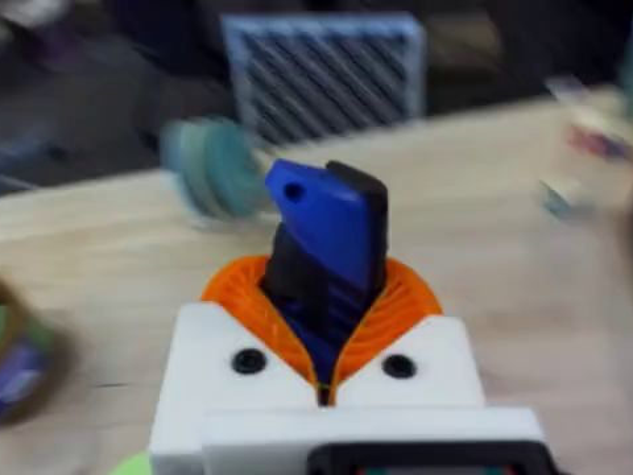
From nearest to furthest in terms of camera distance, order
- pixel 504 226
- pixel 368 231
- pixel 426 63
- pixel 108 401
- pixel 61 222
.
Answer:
pixel 368 231 → pixel 108 401 → pixel 504 226 → pixel 61 222 → pixel 426 63

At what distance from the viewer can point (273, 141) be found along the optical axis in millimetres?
1762

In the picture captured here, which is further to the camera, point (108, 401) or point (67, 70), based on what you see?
point (67, 70)

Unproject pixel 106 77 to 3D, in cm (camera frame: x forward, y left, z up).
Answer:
(258.8, 113.7, 86.8)

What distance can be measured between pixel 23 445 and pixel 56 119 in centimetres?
234.0

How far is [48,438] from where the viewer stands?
480mm

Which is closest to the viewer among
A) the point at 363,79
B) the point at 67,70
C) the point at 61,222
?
the point at 61,222

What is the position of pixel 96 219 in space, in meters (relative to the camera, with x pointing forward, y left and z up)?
(0.657, 0.300, 0.024)

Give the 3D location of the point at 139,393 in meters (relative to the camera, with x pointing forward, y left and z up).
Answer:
(0.494, 0.181, -0.160)

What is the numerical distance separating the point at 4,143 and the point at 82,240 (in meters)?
2.171

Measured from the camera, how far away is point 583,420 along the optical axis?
413 millimetres

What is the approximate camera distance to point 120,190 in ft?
2.241

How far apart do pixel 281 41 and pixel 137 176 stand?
988mm

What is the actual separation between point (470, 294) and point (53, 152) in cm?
230.4

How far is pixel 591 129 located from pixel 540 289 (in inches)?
8.56

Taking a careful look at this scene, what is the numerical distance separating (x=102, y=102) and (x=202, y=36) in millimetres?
1117

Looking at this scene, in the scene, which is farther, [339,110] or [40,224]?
[339,110]

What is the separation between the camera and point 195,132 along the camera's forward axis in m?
0.541

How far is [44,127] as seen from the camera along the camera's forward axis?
2.399 meters

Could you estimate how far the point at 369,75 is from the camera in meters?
1.494

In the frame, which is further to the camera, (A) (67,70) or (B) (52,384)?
(A) (67,70)

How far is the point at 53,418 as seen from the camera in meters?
0.492

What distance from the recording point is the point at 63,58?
2.767 metres
